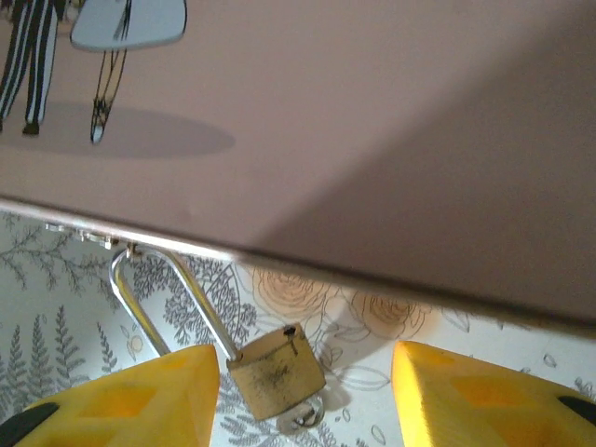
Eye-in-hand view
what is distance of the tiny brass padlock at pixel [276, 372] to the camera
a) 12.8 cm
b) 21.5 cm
a
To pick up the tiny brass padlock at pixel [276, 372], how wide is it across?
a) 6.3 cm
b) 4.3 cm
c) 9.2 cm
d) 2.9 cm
d
